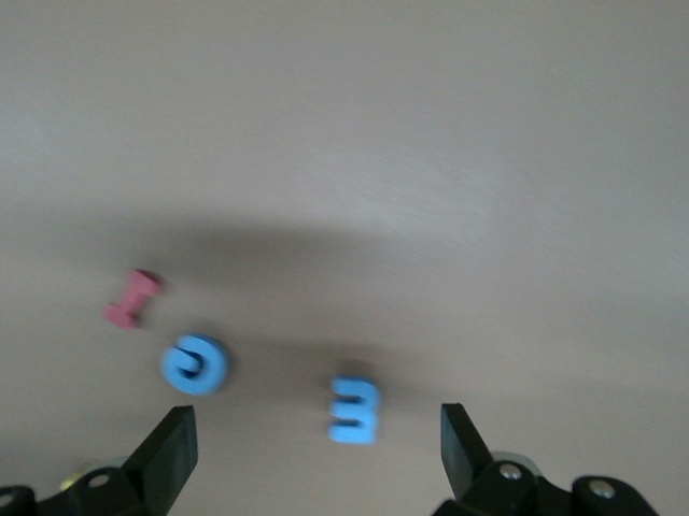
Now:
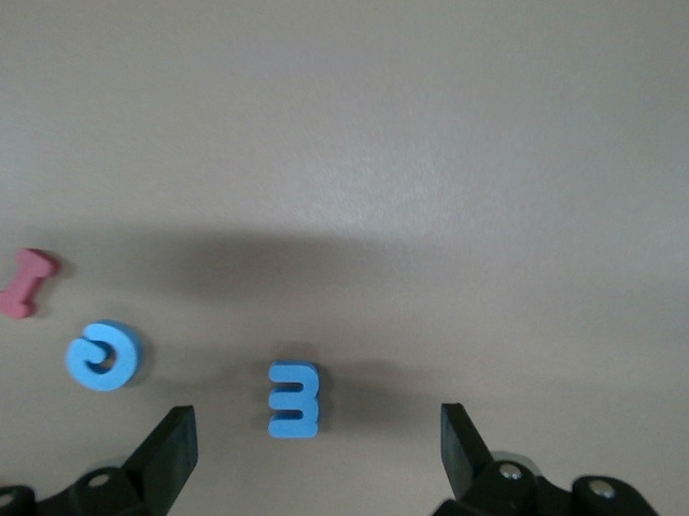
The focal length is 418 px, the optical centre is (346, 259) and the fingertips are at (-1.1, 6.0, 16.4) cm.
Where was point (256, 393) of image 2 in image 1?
[322, 403]
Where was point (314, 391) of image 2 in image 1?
[374, 405]
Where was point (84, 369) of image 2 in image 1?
[179, 375]
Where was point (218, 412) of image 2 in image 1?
[289, 418]
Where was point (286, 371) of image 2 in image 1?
[349, 385]
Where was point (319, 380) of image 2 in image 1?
[378, 395]
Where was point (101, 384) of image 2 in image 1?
[193, 389]
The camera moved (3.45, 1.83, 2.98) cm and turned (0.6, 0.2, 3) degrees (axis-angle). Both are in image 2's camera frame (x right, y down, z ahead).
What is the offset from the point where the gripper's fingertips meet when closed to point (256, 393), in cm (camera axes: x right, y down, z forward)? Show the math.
Match in image 1: (322, 403)
Lens distortion: small
Corrected for the turn = (322, 403) rotated by (-0.6, -0.2, -3) degrees = (328, 409)
Disparity in x = 328 - 256 = 72 px
Pixels from centre = 328 - 346 = -18 px
Depth = (focal length × move right - pixels from centre × move ahead) / disparity = (418 × 3.45 - (-18) × 2.98) / 72 = (1442.1 - (-53.64)) / 72 = 1495.74 / 72 = 20.8 cm
Right of the camera = (x - centre x) × depth / focal length = (256 - 346) × 20.8 / 418 = -4.5 cm
Down from the camera = (y - centre y) × depth / focal length = (393 - 259) × 20.8 / 418 = 6.7 cm
Offset = (right, down, depth) - fingertips = (-4.5, 6.7, 20.8) - (-1.1, 6.0, 16.4) = (-3.4, 0.7, 4.4) cm
Would closing now pinch that exact spot? no
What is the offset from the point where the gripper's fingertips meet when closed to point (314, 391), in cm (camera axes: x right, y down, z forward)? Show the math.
Match in image 1: (374, 405)
Lens distortion: small
Corrected for the turn = (374, 405) rotated by (-0.6, -0.2, -3) degrees = (380, 408)
Disparity in x = 380 - 314 = 66 px
Pixels from centre = 380 - 346 = 34 px
Depth = (focal length × move right - pixels from centre × move ahead) / disparity = (418 × 3.45 - 34 × 2.98) / 66 = (1442.1 - 101.32) / 66 = 1340.78 / 66 = 20.3 cm
Right of the camera = (x - centre x) × depth / focal length = (314 - 346) × 20.3 / 418 = -1.6 cm
Down from the camera = (y - centre y) × depth / focal length = (391 - 259) × 20.3 / 418 = 6.4 cm
Offset = (right, down, depth) - fingertips = (-1.6, 6.4, 20.3) - (-1.1, 6.0, 16.4) = (-0.5, 0.4, 3.9) cm
Would closing now pinch that exact spot? no
